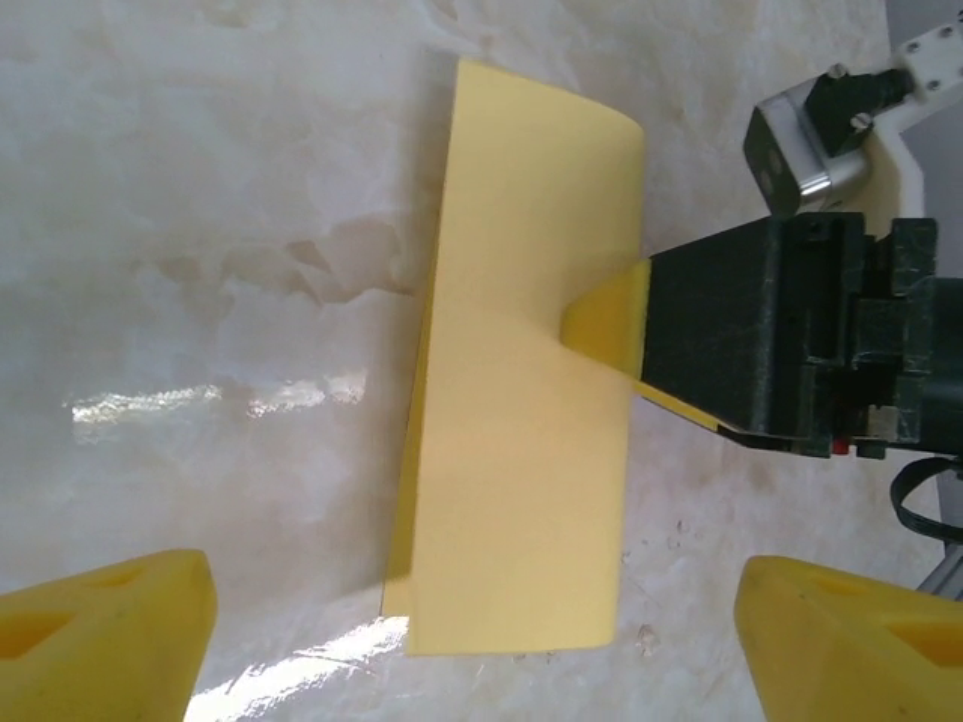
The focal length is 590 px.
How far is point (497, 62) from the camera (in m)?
0.24
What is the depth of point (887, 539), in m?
0.47
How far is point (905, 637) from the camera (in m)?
0.07
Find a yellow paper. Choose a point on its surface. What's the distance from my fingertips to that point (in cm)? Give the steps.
Where the fingertips would meet: pixel (476, 582), depth ≈ 9.4 cm
Yellow paper: pixel (513, 480), depth ≈ 18.7 cm
Forward = object depth - fingertip depth = 18.7 - 9.4 = 9.3 cm
Right of the fingertips ≈ 1.2 cm
Down from the fingertips ≈ 0.2 cm
Total distance = √(forward² + right² + down²) = √(9.3² + 1.2² + 0.2²) = 9.4 cm
